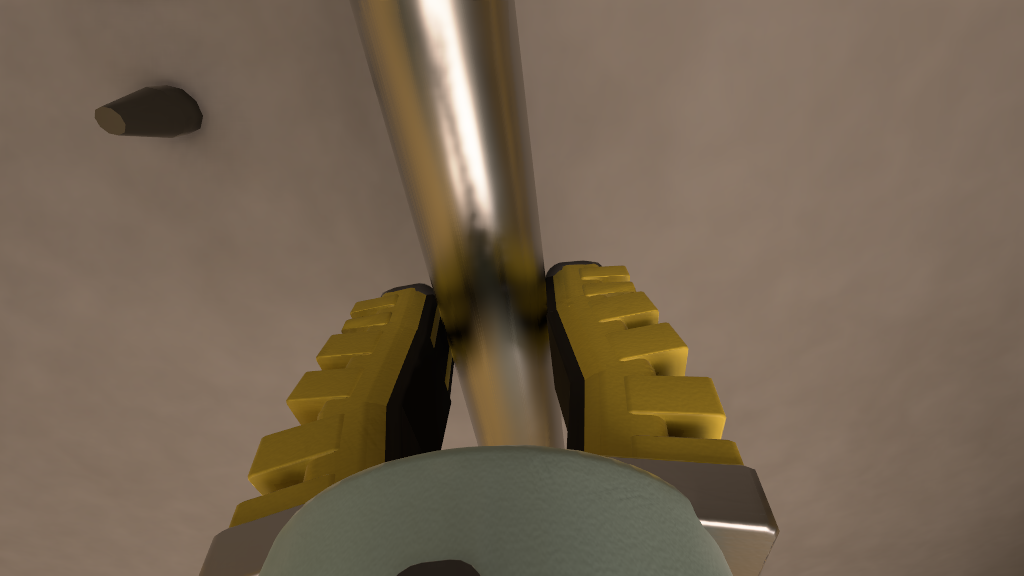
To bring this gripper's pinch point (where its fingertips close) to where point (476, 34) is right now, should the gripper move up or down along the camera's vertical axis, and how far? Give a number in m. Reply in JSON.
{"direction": "up", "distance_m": 0.065}

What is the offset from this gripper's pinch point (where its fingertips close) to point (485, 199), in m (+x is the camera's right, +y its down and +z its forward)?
(-0.001, -0.036, -0.028)

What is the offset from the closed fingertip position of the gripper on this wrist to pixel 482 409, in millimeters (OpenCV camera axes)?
(-5, 27, 10)

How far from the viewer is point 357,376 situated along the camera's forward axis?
0.084 m

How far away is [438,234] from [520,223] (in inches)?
0.84

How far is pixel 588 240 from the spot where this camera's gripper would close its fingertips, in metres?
0.199

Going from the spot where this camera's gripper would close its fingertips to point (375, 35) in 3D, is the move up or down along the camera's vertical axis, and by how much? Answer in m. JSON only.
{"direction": "up", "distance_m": 0.066}

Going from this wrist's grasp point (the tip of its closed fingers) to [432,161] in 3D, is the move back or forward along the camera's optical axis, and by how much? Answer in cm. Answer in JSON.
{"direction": "back", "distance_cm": 3.2}

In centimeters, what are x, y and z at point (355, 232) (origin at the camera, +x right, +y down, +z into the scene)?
(-12.0, -4.2, 28.5)

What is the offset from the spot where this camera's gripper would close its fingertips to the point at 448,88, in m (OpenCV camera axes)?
(-0.008, -0.056, -0.040)

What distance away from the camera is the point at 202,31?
217mm

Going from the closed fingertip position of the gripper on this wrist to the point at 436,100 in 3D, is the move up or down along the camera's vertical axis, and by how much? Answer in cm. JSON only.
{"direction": "up", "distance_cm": 5.4}

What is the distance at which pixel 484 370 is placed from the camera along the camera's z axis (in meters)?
0.116

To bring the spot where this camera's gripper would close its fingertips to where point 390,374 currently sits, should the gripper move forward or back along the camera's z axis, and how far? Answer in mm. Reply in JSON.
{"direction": "back", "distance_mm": 32}

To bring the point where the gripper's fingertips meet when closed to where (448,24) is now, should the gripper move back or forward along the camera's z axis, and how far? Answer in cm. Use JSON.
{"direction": "back", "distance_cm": 4.6}

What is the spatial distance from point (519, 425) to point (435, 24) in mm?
115

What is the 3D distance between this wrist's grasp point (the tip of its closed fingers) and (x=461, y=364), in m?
0.016

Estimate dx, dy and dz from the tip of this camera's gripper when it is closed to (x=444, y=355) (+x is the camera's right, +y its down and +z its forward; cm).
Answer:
(-1.6, 0.7, -0.1)

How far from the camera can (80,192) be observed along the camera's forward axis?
0.854 ft
